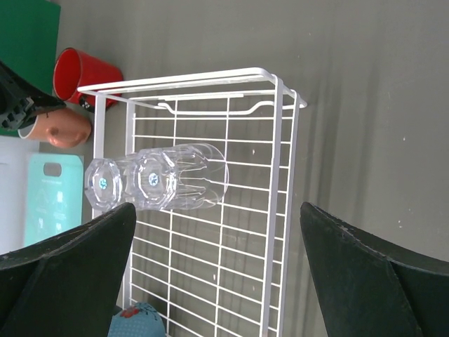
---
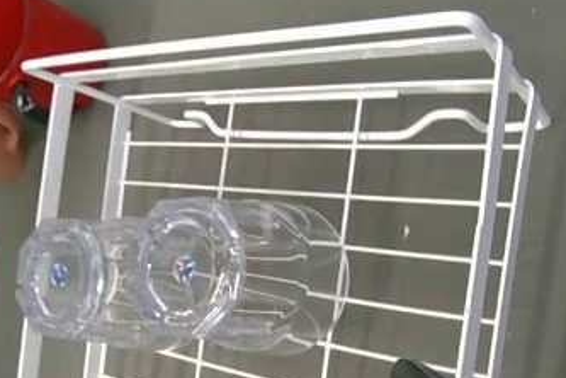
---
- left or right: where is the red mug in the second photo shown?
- left
